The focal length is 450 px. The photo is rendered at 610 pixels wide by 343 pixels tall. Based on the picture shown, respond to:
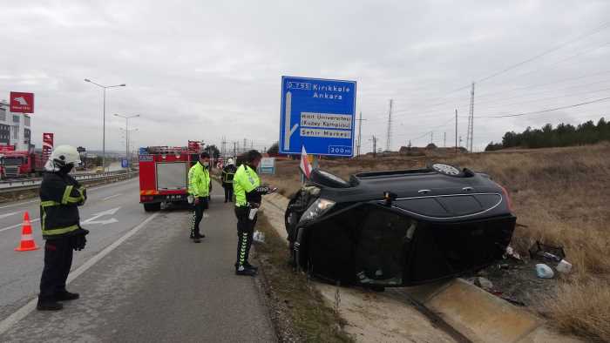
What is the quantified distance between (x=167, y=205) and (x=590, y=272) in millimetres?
15877

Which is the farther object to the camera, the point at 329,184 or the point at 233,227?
the point at 233,227

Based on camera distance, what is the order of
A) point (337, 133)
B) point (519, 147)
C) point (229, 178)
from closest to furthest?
point (337, 133), point (229, 178), point (519, 147)

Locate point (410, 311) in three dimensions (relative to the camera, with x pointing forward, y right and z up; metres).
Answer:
(5.92, 1.40, -1.85)

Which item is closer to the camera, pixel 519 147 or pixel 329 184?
pixel 329 184

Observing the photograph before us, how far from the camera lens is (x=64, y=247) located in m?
5.01

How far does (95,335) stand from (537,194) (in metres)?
18.5

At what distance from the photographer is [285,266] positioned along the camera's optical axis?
7.06 metres

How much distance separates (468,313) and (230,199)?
16.6m

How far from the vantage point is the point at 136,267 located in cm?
709

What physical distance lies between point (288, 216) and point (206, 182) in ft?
15.0

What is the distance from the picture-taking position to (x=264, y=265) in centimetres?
720

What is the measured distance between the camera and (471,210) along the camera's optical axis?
17.6ft

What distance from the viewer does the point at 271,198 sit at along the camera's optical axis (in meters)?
22.8

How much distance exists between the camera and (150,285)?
6.03 meters

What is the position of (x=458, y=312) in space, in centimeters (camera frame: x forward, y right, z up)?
(573, 197, -180)

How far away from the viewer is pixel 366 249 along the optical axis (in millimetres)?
5387

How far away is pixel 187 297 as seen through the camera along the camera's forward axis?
5453 millimetres

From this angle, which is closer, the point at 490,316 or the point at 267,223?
the point at 490,316

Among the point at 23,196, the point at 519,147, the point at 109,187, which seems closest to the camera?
the point at 23,196

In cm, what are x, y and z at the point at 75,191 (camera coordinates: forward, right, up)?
(494, -253, -23)

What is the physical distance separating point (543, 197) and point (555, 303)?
14.7 metres

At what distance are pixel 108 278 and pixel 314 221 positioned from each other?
3.21 metres
